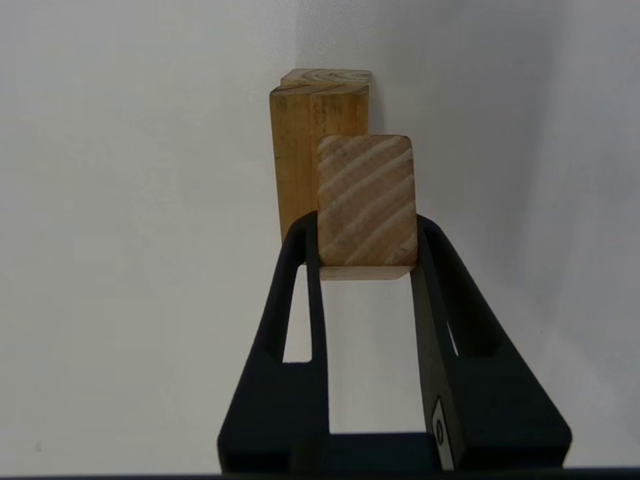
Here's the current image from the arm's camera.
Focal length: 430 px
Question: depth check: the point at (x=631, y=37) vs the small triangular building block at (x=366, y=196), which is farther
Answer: the point at (x=631, y=37)

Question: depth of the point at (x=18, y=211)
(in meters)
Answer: about 0.209 m

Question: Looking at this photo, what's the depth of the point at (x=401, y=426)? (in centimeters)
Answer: about 25.2 cm

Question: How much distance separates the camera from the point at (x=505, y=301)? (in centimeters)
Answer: about 20.1 cm

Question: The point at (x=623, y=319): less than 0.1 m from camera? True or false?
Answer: false

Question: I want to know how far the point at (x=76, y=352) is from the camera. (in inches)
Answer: about 9.9 in

